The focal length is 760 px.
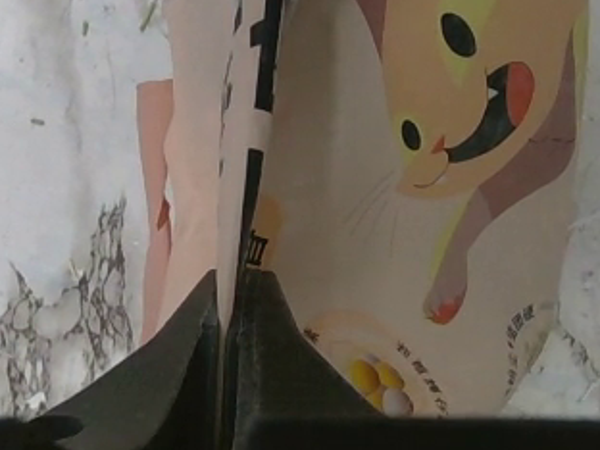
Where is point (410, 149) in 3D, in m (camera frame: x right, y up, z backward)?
(0.024, 0.017, -0.166)

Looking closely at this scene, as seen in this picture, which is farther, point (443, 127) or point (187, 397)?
point (443, 127)

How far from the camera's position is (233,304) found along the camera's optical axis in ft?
0.390

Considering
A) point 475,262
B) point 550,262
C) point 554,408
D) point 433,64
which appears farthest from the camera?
point 554,408

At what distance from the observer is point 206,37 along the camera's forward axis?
16.2 cm

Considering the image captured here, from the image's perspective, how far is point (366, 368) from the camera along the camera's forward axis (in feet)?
0.518

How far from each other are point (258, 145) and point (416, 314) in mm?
77

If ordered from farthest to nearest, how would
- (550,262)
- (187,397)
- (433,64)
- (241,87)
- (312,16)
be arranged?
(550,262) > (433,64) > (312,16) > (241,87) > (187,397)

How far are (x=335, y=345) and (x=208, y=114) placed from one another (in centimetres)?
5.5

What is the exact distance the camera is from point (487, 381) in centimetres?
18.8

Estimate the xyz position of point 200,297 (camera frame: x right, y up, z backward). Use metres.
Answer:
(-0.016, -0.012, -0.125)

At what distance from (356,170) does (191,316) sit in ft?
0.187

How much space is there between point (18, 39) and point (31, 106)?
0.103 ft

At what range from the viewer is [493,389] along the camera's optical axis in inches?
7.47

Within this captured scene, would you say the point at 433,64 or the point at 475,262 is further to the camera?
the point at 475,262

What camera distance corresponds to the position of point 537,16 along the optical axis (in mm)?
182

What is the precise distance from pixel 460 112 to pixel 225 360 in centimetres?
9.4

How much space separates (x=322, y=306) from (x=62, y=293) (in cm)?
18.7

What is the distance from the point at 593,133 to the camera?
0.273 metres

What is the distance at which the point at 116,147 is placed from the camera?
31.1 cm

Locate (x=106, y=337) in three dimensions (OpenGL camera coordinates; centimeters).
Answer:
(-7.9, -4.6, -30.8)

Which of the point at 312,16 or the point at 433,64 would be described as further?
the point at 433,64

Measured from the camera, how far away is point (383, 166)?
162mm
